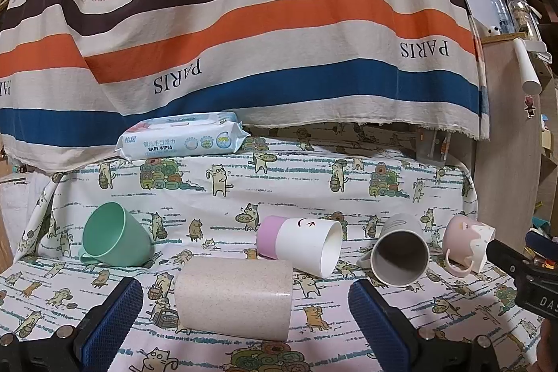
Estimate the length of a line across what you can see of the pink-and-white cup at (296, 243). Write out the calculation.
True size ~ 12.7 cm
Edges: (256, 237), (340, 251)
Size in pixels = sqrt((340 - 256)**2 + (251 - 237)**2) = 85 px
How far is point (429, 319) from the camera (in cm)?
20.4
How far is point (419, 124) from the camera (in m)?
0.38
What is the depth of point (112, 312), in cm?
7.8
